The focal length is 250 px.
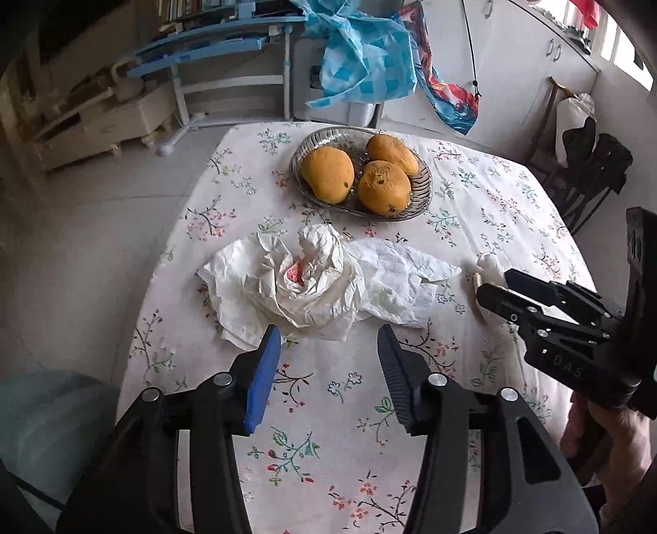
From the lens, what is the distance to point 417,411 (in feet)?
0.210

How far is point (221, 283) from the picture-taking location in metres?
0.165

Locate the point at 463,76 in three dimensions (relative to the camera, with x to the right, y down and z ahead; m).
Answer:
(0.611, -0.854, 0.765)

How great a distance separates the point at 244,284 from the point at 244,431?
116 mm

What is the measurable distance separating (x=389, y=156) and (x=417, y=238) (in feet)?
0.318

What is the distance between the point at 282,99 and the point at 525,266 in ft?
4.512

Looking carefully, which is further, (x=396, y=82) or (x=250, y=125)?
(x=396, y=82)

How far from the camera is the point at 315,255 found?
16.1 cm

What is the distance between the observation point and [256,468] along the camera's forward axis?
11.4cm

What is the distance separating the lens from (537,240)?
23.9 cm

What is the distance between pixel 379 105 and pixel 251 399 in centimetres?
129.1

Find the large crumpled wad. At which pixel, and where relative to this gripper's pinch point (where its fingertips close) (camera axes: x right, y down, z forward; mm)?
(299, 283), offset (-16, -25, 25)

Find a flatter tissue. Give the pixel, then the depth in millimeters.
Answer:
(398, 283), 182 millimeters

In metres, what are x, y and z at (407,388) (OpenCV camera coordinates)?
(0.026, 0.039, 0.072)

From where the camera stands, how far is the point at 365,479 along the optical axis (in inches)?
4.53

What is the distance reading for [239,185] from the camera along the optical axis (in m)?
0.235

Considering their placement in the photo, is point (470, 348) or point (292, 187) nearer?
point (470, 348)

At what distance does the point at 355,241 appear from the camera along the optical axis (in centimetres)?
20.6

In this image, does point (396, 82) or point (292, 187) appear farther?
point (396, 82)
